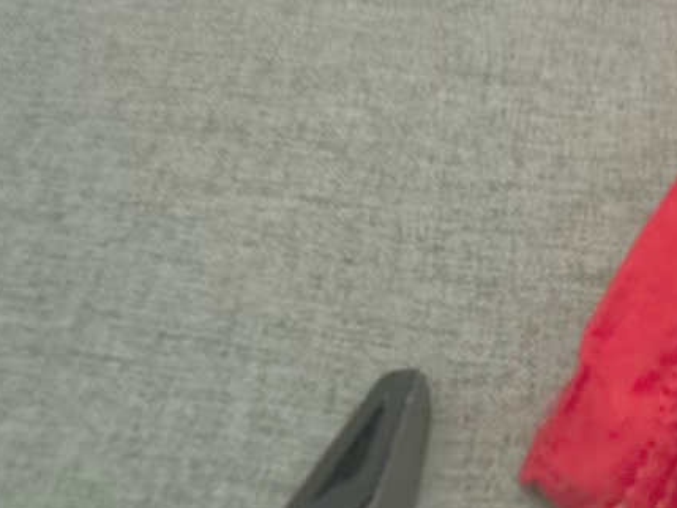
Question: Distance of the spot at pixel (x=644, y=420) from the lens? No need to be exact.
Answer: 8 cm

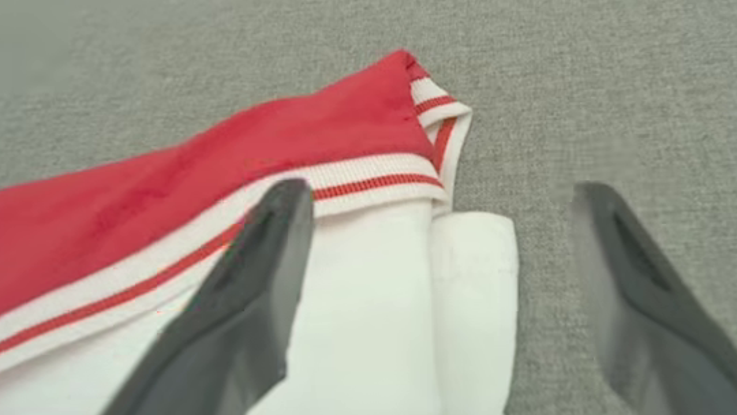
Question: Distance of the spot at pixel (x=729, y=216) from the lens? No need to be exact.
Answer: 15 cm

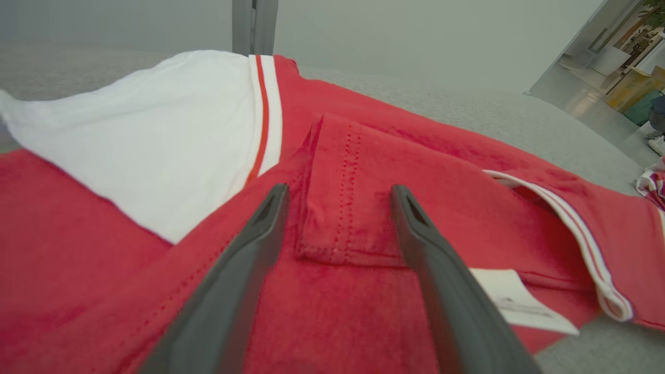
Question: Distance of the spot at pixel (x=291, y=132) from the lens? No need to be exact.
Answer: 15 cm

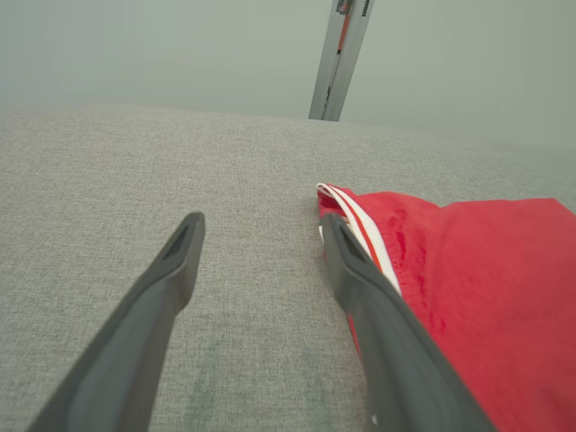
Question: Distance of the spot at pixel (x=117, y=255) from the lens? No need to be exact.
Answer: 17 cm

